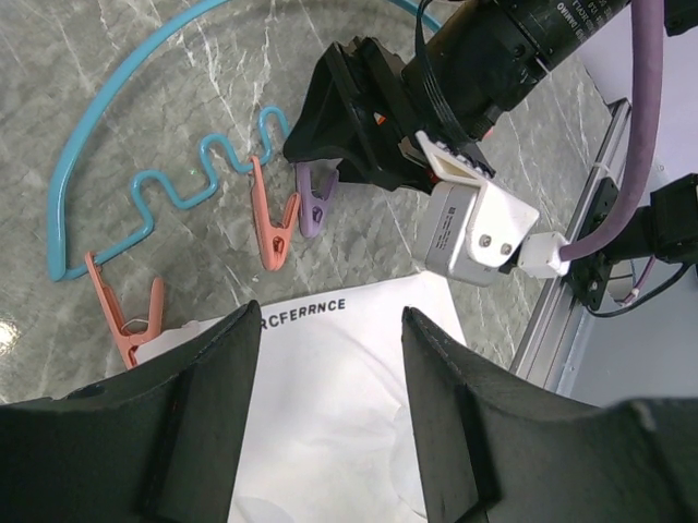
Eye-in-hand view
By how much, and which way, is the orange clip at (127, 340) off to the side of the gripper?
a) 12 cm to the right b) 12 cm to the left
Answer:
b
In a straight line, how far is the pink clip at (273, 239) from the fingertips?
a) 8 cm b) 11 cm c) 16 cm d) 5 cm
Answer:
c
Which way is the purple clip at (313, 207), left or right of the gripper jaws?
a) left b) right
Answer:
a
How deep is the purple clip at (313, 207) relative to the fingertips, in the gripper's pointing direction?
a) 6 cm b) 9 cm c) 15 cm
Answer:
c
How much approach distance remains between the fingertips and the orange clip at (127, 340)?
a) 5 cm b) 3 cm
Answer:
b
